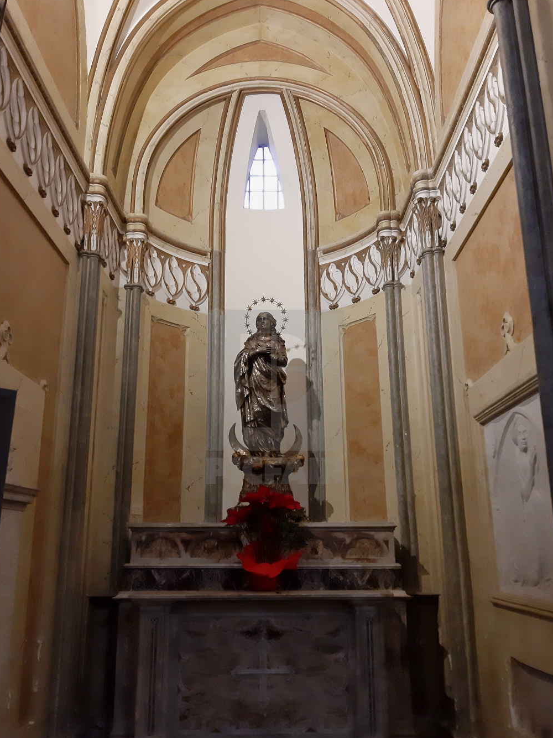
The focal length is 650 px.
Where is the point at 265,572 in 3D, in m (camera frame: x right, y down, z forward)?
(-0.09, 1.60, 5.11)

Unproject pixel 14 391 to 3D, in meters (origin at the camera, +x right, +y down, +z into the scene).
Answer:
(-1.37, 0.12, 3.39)

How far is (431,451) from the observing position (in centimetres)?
612

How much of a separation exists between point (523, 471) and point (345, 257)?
4.39 metres

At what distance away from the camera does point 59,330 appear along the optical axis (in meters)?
5.73

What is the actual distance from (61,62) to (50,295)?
220 centimetres

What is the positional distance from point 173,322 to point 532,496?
4.81m

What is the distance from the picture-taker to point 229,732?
508cm

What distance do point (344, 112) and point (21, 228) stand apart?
4.62m

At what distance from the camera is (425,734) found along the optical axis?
5475 millimetres

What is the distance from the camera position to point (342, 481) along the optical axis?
7359 mm

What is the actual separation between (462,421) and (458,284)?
3.98ft

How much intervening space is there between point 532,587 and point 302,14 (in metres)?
6.60

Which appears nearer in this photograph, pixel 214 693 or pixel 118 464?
pixel 214 693

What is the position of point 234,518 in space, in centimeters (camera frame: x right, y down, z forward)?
(-35, 125, 544)

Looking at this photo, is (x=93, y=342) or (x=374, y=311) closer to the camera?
(x=93, y=342)

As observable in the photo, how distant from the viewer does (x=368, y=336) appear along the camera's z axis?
7.56m

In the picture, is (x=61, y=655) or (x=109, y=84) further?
(x=109, y=84)

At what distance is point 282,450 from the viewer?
7600 millimetres

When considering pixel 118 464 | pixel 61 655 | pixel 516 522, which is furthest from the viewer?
pixel 118 464

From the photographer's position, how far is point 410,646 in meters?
5.90

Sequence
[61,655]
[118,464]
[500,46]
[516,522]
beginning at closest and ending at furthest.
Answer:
[500,46], [516,522], [61,655], [118,464]

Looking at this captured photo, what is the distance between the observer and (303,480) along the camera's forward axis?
7.44 m
